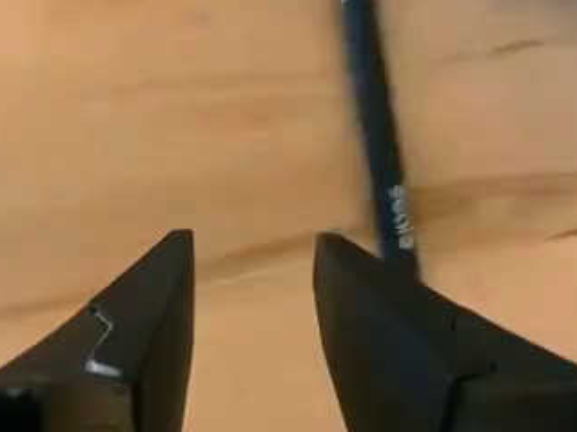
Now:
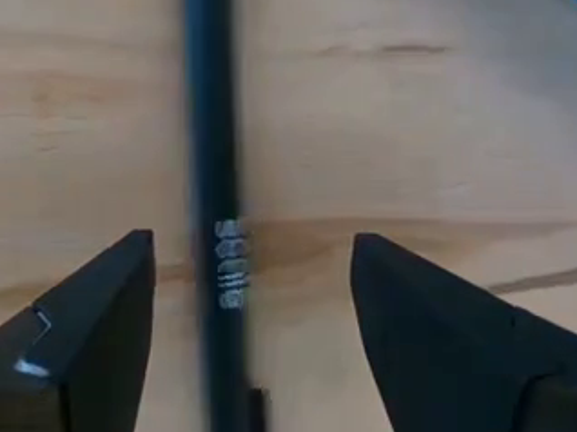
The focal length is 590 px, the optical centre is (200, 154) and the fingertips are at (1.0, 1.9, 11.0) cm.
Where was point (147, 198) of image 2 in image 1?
[335, 178]
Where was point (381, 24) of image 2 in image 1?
[499, 31]
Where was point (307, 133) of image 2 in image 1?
[448, 118]
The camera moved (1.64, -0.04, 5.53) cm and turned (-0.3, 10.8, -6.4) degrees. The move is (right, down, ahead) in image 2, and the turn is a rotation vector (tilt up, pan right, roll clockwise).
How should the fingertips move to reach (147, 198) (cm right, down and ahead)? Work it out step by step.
In image 1: (335, 178)
Lens distortion: small
Corrected for the turn = (335, 178) rotated by (0.3, -10.8, 6.4) degrees = (218, 183)
Disparity in x = 218 − 147 = 71 px
Pixels from centre = 218 − 200 = 18 px
Depth = (focal length × move right − pixels from centre × move ahead) ÷ disparity = (590 × 1.64 − 18 × 5.53) ÷ 71 = (967.6 − 99.54) ÷ 71 = 868.06 ÷ 71 = 12.2 cm
Right of the camera = (x − centre x) × depth ÷ focal length = (147 − 200) × 12.2 ÷ 590 = -1.1 cm
Down from the camera = (y − centre y) × depth ÷ focal length = (198 − 154) × 12.2 ÷ 590 = 0.9 cm
From the fingertips = (right, down, depth) − fingertips = (-1.1, 0.9, 12.2) − (1.0, 1.9, 11.0) = (-2.1, -1.0, 1.2) cm
Would closing now pinch that exact spot? maybe
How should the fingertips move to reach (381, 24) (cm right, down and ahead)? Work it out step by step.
In image 1: (499, 31)
Lens distortion: small
Corrected for the turn = (499, 31) rotated by (0.3, -10.8, 6.4) degrees = (381, 63)
Disparity in y = 63 − 24 = 39 px
Pixels from centre = 63 − 154 = -91 px
Depth = (focal length × move down − pixels from centre × move ahead) ÷ disparity = (590 × (-0.04) − (-91) × 5.53) ÷ 39 = (-23.6 − (-503.23)) ÷ 39 = 479.63 ÷ 39 = 12.3 cm
Right of the camera = (x − centre x) × depth ÷ focal length = (381 − 200) × 12.3 ÷ 590 = 3.8 cm
Down from the camera = (y − centre y) × depth ÷ focal length = (24 − 154) × 12.3 ÷ 590 = -2.7 cm
From the fingertips = (right, down, depth) − fingertips = (3.8, -2.7, 12.3) − (1.0, 1.9, 11.0) = (2.8, -4.6, 1.3) cm
Would closing now pinch that exact spot? no
